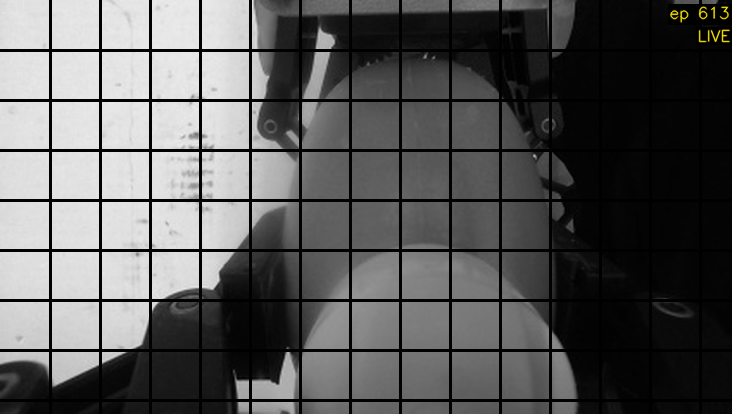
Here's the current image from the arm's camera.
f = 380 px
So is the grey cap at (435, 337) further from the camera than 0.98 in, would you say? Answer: Yep.
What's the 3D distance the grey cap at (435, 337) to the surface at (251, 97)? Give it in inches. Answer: 12.7 in.
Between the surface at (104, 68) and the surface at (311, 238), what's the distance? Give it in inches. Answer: 14.7 in.
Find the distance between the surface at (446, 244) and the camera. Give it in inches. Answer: 2.5 in.
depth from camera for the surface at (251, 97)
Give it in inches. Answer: 13.1 in.
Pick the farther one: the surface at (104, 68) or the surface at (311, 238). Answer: The surface at (104, 68).
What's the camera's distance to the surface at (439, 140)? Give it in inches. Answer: 2.5 in.
